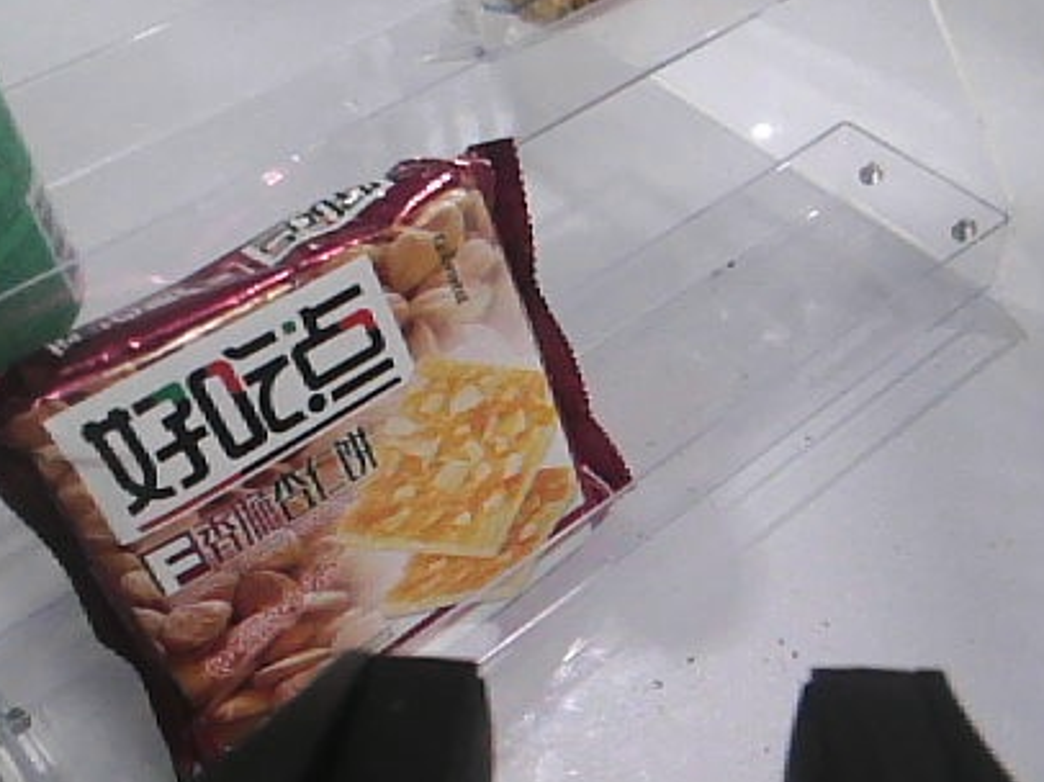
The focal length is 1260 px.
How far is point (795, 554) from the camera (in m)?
0.391
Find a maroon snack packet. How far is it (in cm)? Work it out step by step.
Location: (327, 443)
Opposite edges: (74, 583), (551, 319)
Size in pixels = √((551 - 74)² + (583 - 319)²) = 545 px
Physical size ≈ 13.5 cm
Distance = focal length · physical size / size in pixels = 1260 · 13.5 / 545 = 31.2 cm
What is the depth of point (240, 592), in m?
0.308
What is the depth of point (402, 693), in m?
0.110
